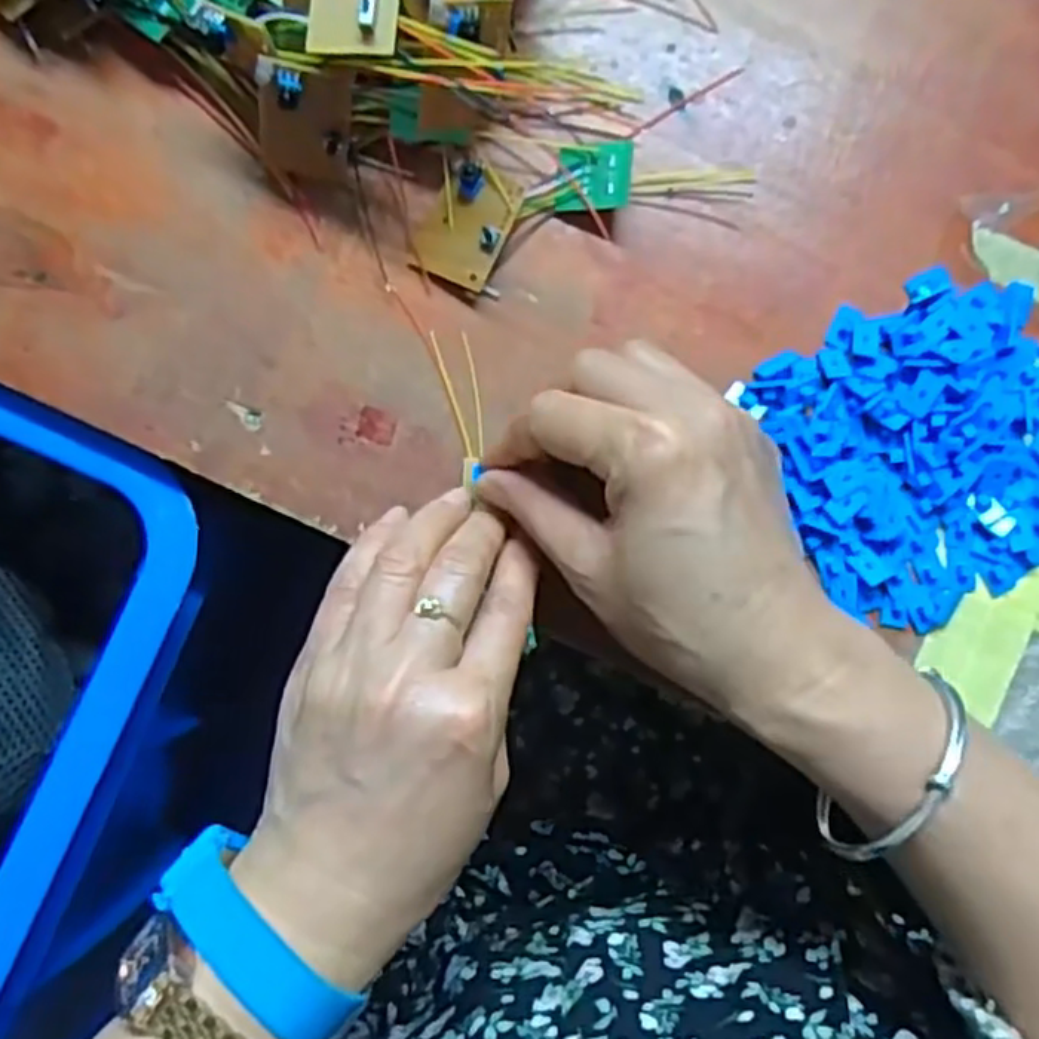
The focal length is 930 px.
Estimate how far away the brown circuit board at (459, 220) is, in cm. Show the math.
Endpoints: (490, 164), (436, 279)
Real size ≈ 4.7 cm
Apparent size = √((490 - 436)² + (279 - 164)²) = 127 px
Depth = focal length · real size / apparent size = 930 · 4.7 / 127 = 34.4 cm
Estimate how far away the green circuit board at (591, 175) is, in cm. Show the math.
Endpoints: (558, 164), (633, 164)
Real size ≈ 2.7 cm
Apparent size = 633 - 558 = 75 px
Depth = focal length · real size / apparent size = 930 · 2.7 / 75 = 33.5 cm
